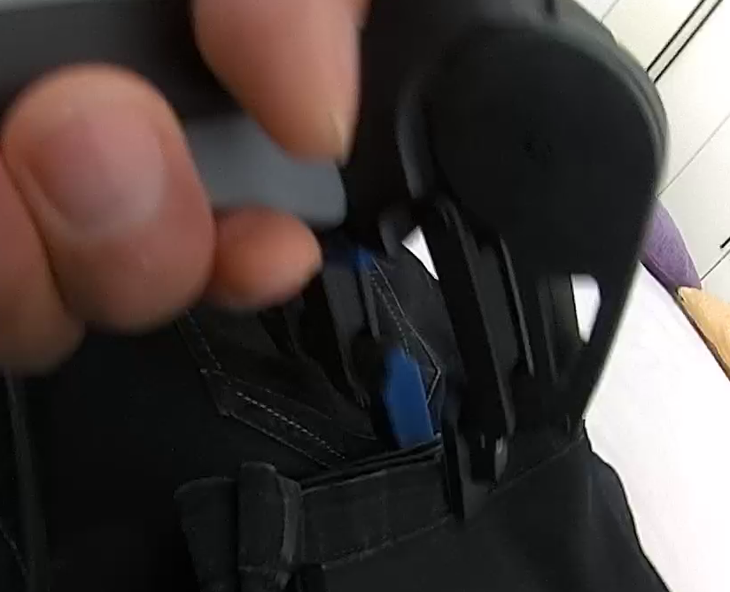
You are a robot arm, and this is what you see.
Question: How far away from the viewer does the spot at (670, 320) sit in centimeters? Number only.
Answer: 73.5

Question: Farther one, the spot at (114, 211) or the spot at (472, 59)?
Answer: spot at (472, 59)

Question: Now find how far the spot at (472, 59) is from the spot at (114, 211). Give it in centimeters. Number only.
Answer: 5.1

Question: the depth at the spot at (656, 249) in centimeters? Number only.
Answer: 100.3

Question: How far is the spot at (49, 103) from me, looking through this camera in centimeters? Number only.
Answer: 4.2

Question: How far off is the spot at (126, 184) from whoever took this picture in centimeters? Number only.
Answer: 4.6

